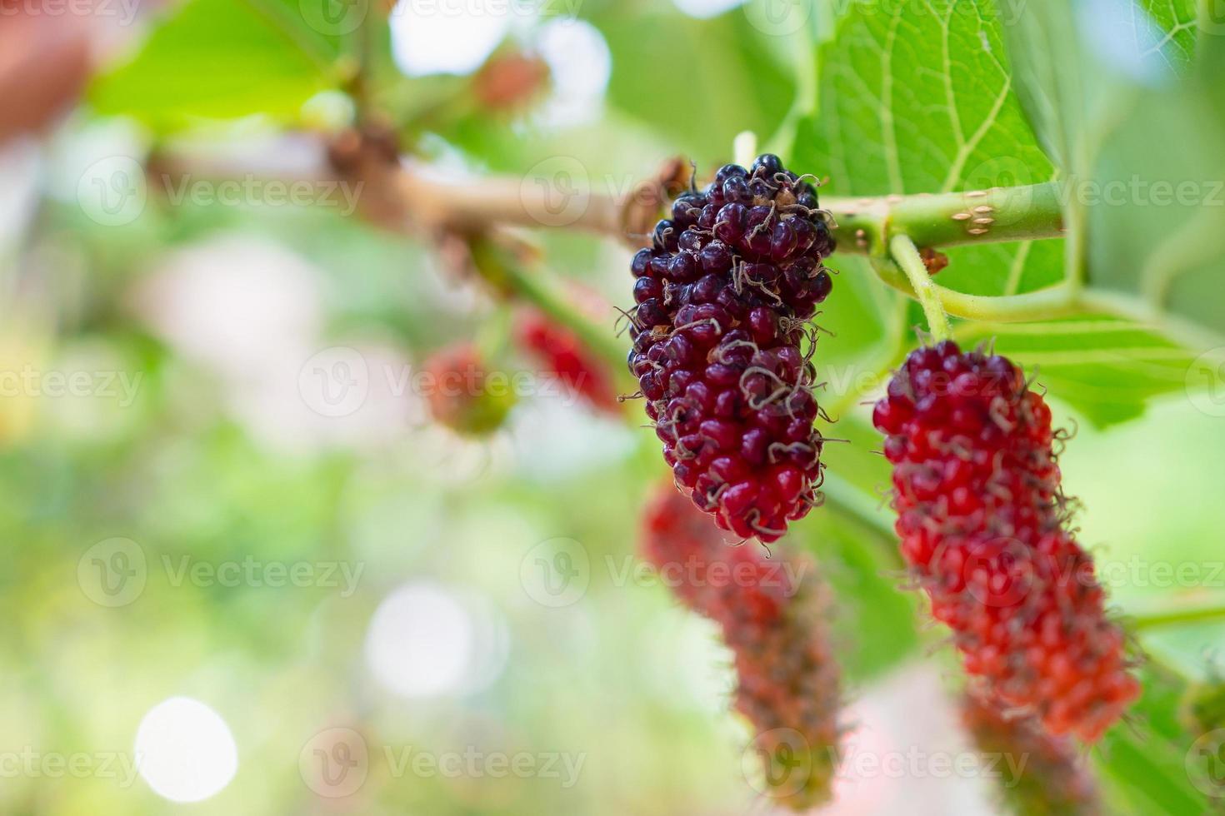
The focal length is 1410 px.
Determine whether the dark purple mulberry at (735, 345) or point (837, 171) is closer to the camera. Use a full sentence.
Comparing how far the dark purple mulberry at (735, 345) and point (837, 171) are from the camera, the nearer is the dark purple mulberry at (735, 345).

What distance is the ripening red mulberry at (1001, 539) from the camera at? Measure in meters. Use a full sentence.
From the viewpoint of this photo, the ripening red mulberry at (1001, 539) is 0.089 meters away.

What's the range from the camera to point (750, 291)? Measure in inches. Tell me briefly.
Looking through the camera, point (750, 291) is about 3.8 inches away.

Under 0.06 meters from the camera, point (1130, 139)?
No

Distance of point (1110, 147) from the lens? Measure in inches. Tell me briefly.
The depth of point (1110, 147) is 3.2 inches.

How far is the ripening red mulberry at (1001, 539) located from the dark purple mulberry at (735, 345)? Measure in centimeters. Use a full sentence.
The distance separating the ripening red mulberry at (1001, 539) and the dark purple mulberry at (735, 345) is roughly 2.1 centimeters.

